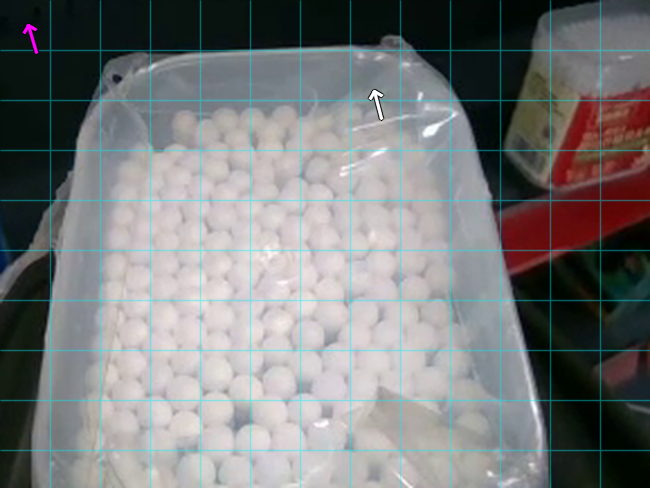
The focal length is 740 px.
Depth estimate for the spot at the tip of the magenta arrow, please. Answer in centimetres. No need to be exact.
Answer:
49
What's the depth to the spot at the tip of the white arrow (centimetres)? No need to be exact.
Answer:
13
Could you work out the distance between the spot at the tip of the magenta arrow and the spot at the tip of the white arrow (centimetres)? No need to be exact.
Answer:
43
